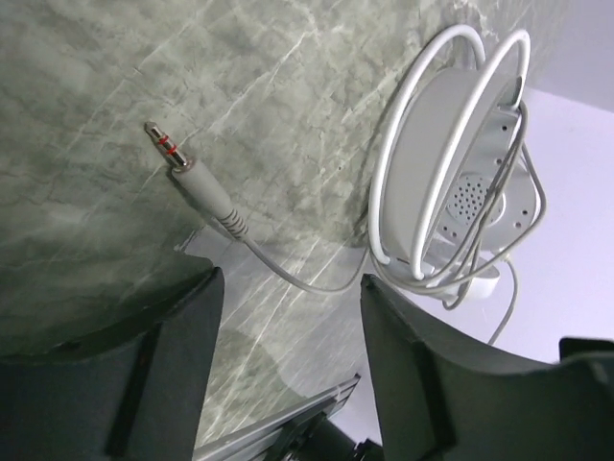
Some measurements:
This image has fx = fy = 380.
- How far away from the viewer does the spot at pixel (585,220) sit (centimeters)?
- 70.4 cm.
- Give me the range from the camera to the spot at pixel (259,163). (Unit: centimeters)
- 13.8 cm.
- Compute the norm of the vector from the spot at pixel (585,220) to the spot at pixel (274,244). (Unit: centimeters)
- 75.7 cm.
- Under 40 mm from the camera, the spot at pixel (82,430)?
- No.
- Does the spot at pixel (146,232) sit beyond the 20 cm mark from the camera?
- No.
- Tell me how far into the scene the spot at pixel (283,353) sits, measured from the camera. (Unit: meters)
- 0.277 m.
